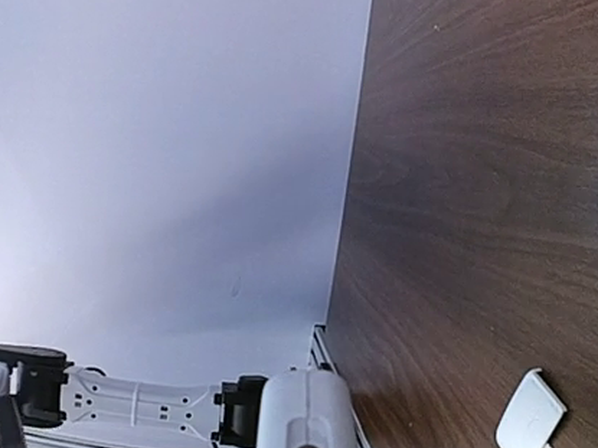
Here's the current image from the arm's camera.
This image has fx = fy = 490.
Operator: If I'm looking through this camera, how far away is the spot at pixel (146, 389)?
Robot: 52.9 centimetres
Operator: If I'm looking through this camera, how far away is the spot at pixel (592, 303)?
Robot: 19.0 centimetres
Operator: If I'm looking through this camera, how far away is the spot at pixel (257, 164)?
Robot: 73.8 centimetres
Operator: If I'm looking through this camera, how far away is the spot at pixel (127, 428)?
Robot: 77.5 centimetres
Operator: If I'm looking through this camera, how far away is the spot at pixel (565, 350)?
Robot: 20.2 centimetres
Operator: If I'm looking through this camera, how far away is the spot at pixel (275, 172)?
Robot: 74.3 centimetres
